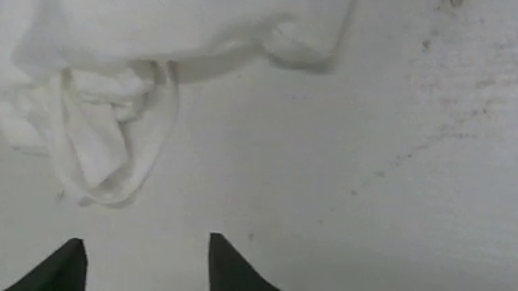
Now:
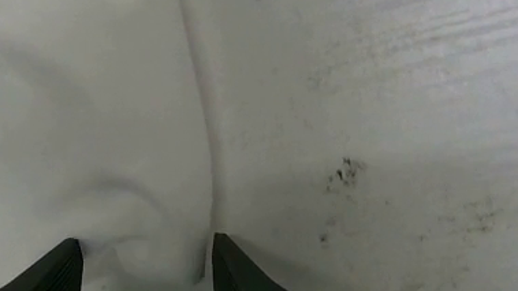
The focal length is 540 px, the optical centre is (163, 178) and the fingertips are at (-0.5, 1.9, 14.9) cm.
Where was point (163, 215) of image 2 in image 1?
[315, 3]
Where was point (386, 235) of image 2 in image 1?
[475, 44]
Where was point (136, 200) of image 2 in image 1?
out of view
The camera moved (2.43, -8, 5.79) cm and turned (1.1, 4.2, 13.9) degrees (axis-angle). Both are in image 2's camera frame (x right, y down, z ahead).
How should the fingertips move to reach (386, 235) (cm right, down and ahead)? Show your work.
In image 1: (475, 44)
Lens distortion: small
Corrected for the turn = (475, 44) rotated by (-1.1, -4.2, -13.9) degrees = (385, -4)
Parallax in y = -4 - 235 = -239 px
Pixels from centre = -4 - 178 = -182 px
Depth = (focal length * move down - pixels from centre * move ahead) / parallax = (540 * (-8) - (-182) * 5.79) / (-239) = (-4320 - (-1053.78)) / (-239) = -3266.22 / (-239) = 13.7 cm
Right of the camera = (x - centre x) * depth / focal length = (386 - 163) * 13.7 / 540 = 5.7 cm
Down from the camera = (y - centre y) * depth / focal length = (235 - 178) * 13.7 / 540 = 1.4 cm
From the fingertips = (right, down, depth) - fingertips = (5.7, 1.4, 13.7) - (-0.5, 1.9, 14.9) = (6.2, -0.5, -1.2) cm
Between the fingers? no
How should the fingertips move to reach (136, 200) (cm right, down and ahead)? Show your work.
In image 1: out of view, so can't triangulate
Depth ~ 15.6 cm
Right of the camera = (x - centre x) * depth / focal length = (136 - 163) * 15.6 / 540 = -0.8 cm
Down from the camera = (y - centre y) * depth / focal length = (200 - 178) * 15.6 / 540 = 0.6 cm
From the fingertips = (right, down, depth) - fingertips = (-0.8, 0.6, 15.6) - (-0.5, 1.9, 14.9) = (-0.3, -1.3, 0.7) cm
Between the fingers? maybe
